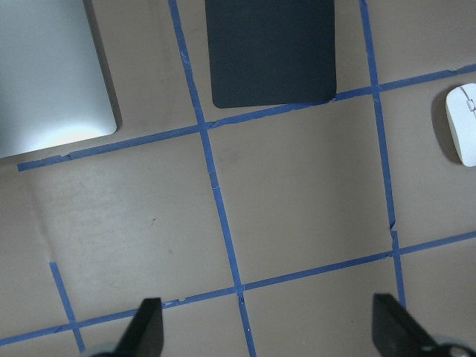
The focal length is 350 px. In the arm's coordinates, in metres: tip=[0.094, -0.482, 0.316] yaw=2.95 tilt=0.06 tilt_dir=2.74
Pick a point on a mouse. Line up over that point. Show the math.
Mouse: pixel (462, 98)
Where the gripper would land: (236, 191)
Offset right in the image ≈ 0.301 m
Offset up in the image ≈ 0.122 m
Image right, in the arm's axes = (cos(yaw), sin(yaw)) = (cos(2.95), sin(2.95)) = (-0.982, 0.190)
Image up, in the arm's axes = (-sin(yaw), cos(yaw)) = (-0.190, -0.982)
Move = offset right × image right + offset up × image up = 0.301 × (-0.982, 0.190) + 0.122 × (-0.190, -0.982) = (-0.319, -0.063) m
Goal = tip + move = (0.094, -0.482) + (-0.319, -0.063) = (-0.225, -0.545) m
Distance to move = √((-0.319)² + (-0.063)²) = 0.325 m
Lined up already (within 0.02 m)? 0.325 ≥ 0.02, so no
